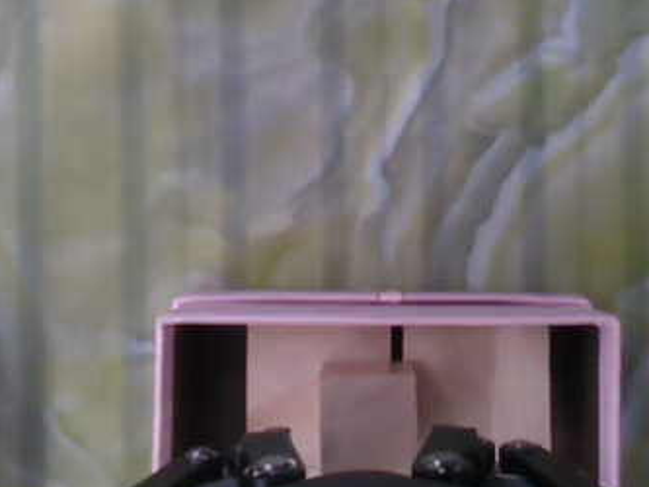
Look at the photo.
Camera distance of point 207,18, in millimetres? 348 mm
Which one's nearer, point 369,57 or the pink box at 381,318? the pink box at 381,318
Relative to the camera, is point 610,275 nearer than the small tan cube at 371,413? no
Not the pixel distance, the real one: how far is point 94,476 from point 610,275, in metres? 0.218 m
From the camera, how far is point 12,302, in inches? 14.0 in
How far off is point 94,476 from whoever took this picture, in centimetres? 35.6 cm
